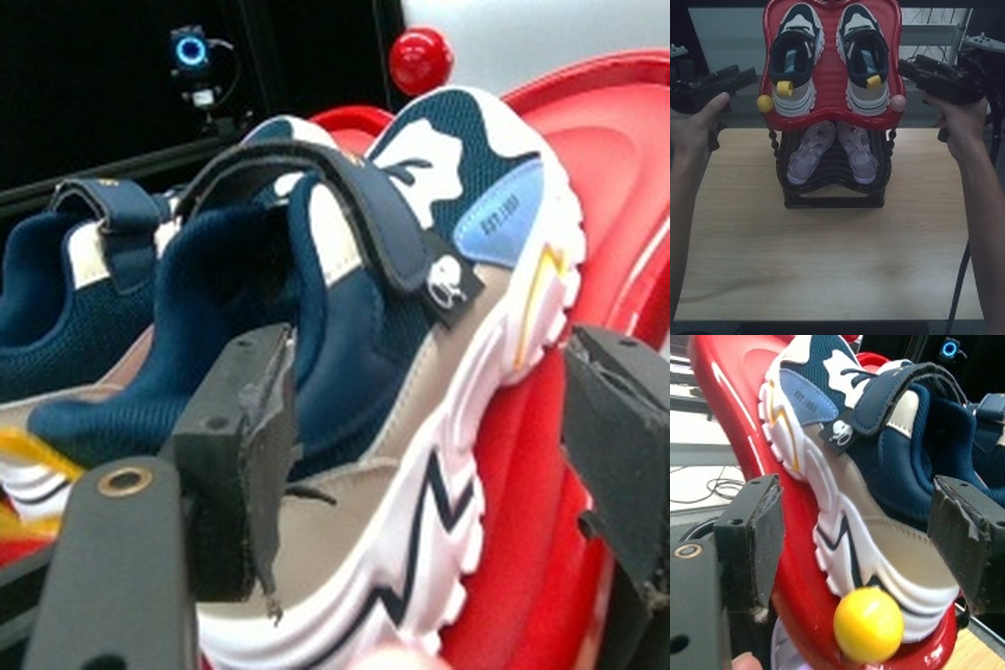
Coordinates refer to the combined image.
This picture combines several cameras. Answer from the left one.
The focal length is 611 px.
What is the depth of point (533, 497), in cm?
16.9
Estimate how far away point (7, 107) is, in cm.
105.7
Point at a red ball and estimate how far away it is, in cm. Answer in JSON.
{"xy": [421, 58], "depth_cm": 29.1}
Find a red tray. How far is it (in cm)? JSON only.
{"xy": [628, 170], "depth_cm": 22.9}
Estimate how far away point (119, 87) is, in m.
1.197
